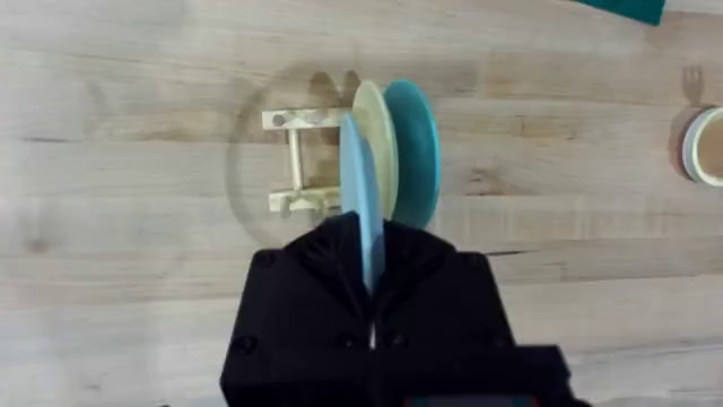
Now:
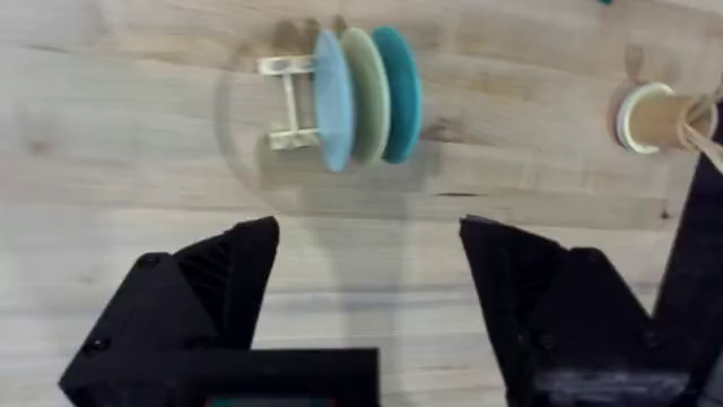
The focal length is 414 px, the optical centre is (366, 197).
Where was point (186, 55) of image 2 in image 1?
[189, 132]
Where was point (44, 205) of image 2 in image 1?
[46, 305]
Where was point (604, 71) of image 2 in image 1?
[660, 99]
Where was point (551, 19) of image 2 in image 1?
[591, 49]
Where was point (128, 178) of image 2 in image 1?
[134, 268]
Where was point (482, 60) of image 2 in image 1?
[517, 102]
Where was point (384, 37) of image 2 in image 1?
[398, 92]
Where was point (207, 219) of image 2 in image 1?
[222, 306]
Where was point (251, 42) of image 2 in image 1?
[254, 107]
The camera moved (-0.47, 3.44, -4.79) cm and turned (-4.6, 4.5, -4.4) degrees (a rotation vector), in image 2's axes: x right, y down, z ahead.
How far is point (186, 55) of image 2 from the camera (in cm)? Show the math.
In image 1: (189, 132)
Lens distortion: small
Without the rotation = (189, 132) rotated by (4.6, -4.5, 4.4) degrees = (153, 79)
Shift in x = 153 - 186 = -33 px
Pixels from centre = 153 - 366 = -213 px
Depth = (focal length · move right - pixels from centre · move ahead) / shift = (414 · (-0.47) - (-213) · (-4.79)) / (-33) = (-194.58 - 1020.27) / (-33) = -1214.85 / (-33) = 36.8 cm
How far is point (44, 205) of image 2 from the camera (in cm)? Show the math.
In image 1: (46, 305)
Lens distortion: small
Without the rotation = (46, 305) rotated by (4.6, -4.5, 4.4) degrees = (-10, 249)
Shift in x = -10 - 44 = -54 px
Pixels from centre = -10 - 366 = -376 px
Depth = (focal length · move right - pixels from centre · move ahead) / shift = (414 · (-0.47) - (-376) · (-4.79)) / (-54) = (-194.58 - 1801.04) / (-54) = -1995.62 / (-54) = 37.0 cm
